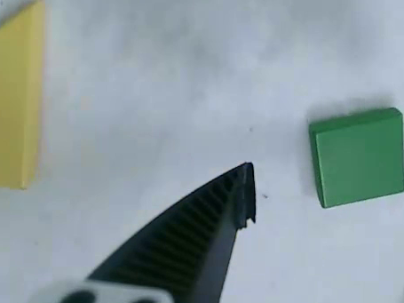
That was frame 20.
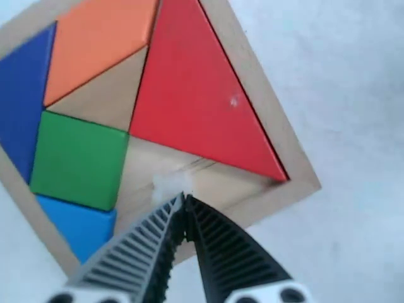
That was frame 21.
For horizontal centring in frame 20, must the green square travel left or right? Left
